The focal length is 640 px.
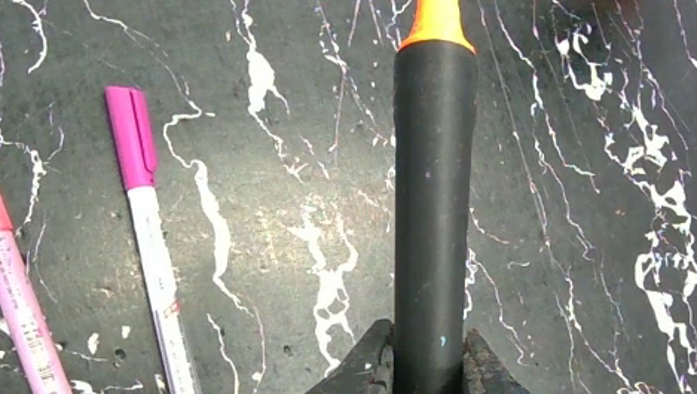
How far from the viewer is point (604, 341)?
0.33m

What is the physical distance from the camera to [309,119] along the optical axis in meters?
0.30

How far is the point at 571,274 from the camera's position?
0.33 metres

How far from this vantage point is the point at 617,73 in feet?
1.21

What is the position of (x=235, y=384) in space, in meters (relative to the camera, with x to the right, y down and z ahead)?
(-0.045, 0.076, 0.263)

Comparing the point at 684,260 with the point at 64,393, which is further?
the point at 684,260

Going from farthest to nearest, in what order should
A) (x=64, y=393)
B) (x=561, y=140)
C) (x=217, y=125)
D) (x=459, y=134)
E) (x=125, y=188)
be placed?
(x=561, y=140), (x=217, y=125), (x=125, y=188), (x=64, y=393), (x=459, y=134)

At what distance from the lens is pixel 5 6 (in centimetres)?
26.8

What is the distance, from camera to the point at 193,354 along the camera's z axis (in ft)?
0.85

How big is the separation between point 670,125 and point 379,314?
8.80 inches

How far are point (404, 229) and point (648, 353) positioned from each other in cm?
27.9

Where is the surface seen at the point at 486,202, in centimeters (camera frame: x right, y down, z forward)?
(7.0, 0.3, 32.0)

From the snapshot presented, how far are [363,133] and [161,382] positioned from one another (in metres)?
0.14

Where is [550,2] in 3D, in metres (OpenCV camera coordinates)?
(0.114, -0.110, 0.361)

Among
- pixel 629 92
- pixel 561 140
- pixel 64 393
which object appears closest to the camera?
pixel 64 393

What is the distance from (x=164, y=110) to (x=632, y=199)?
0.25 m

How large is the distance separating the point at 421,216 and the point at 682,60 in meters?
0.35

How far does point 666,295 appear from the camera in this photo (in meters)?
0.35

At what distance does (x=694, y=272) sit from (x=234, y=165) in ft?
0.89

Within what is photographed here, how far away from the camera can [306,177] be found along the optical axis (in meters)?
0.29

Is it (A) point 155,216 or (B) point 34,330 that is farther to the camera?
(A) point 155,216

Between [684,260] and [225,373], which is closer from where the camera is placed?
[225,373]

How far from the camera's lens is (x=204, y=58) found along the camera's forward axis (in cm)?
28.9
